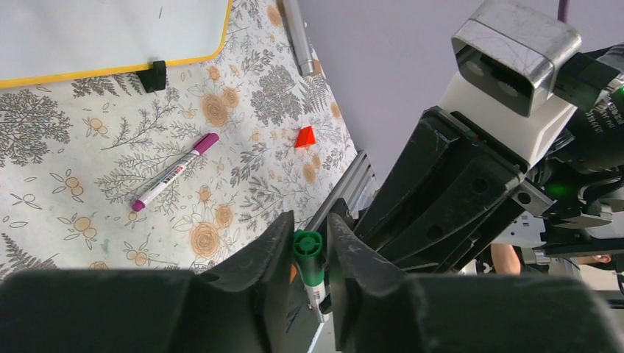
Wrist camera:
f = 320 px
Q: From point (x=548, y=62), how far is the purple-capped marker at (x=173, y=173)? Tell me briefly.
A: About 33.0cm, straight-line.
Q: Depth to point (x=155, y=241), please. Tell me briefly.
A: Somewhere near 32.0cm.
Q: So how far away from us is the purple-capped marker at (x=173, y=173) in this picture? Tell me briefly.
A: 34.1cm, roughly.
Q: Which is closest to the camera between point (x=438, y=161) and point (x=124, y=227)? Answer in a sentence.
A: Point (x=438, y=161) sits closer.
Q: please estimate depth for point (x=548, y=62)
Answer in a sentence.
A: The camera is 11.8cm from point (x=548, y=62).
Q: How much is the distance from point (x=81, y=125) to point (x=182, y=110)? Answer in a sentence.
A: That's roughly 11.4cm.
